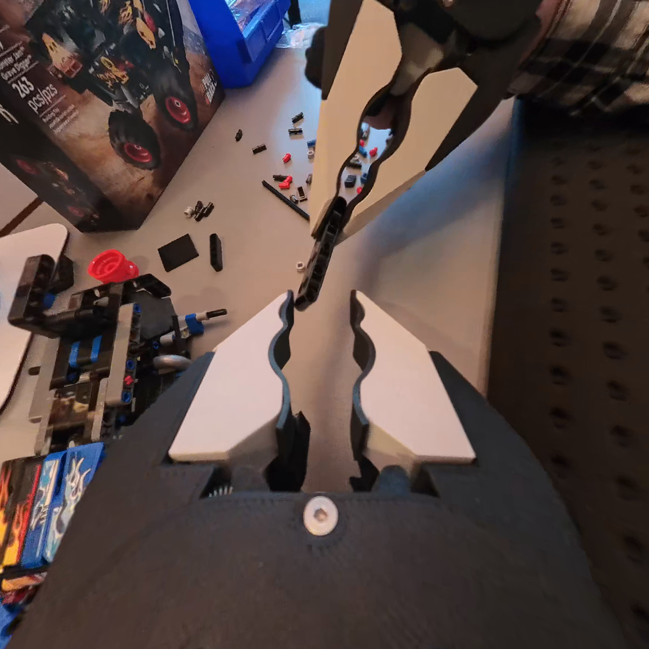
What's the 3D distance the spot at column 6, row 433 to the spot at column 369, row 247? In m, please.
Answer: roughly 0.299 m
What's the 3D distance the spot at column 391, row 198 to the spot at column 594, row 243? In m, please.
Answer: roughly 0.133 m
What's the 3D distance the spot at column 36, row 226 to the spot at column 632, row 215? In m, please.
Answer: roughly 0.544 m
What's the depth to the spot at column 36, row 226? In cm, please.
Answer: roughly 31.4 cm
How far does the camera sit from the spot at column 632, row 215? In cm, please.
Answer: roughly 17.8 cm
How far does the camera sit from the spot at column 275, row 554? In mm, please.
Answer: roughly 45 mm
